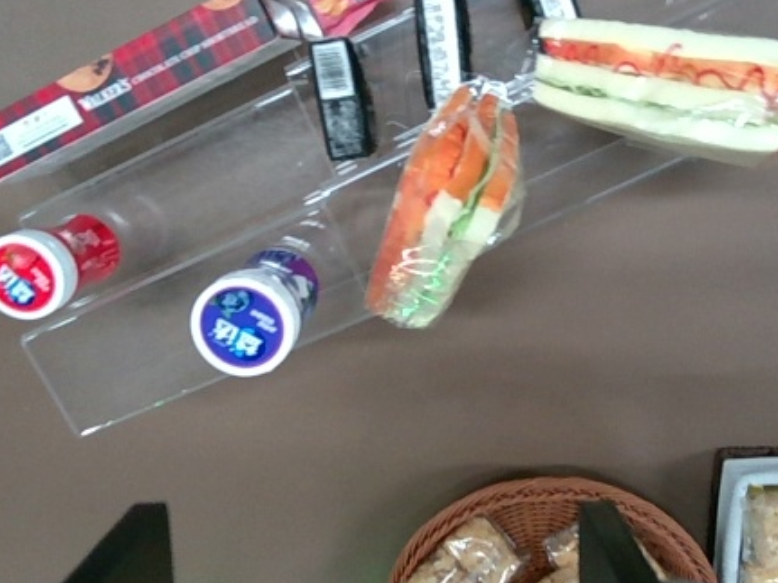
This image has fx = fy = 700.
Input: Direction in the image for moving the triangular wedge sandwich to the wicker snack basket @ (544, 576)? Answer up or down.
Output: down
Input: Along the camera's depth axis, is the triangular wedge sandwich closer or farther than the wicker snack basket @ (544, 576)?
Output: closer
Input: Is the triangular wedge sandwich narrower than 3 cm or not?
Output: no
